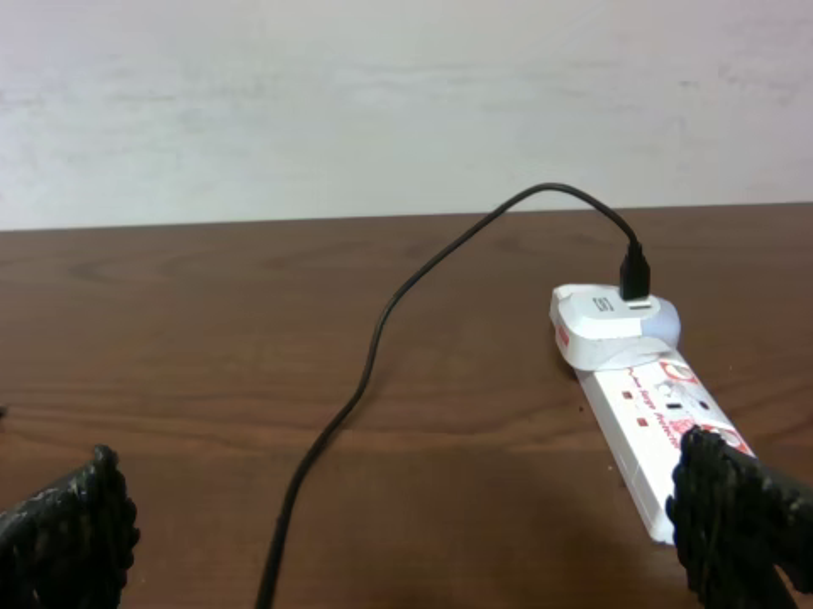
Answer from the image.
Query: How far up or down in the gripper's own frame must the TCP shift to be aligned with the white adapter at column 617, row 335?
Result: 3.1 in down
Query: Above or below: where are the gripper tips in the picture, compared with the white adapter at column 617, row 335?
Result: below
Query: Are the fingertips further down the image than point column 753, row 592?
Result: no
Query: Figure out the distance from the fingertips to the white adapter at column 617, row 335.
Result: 10.3 in
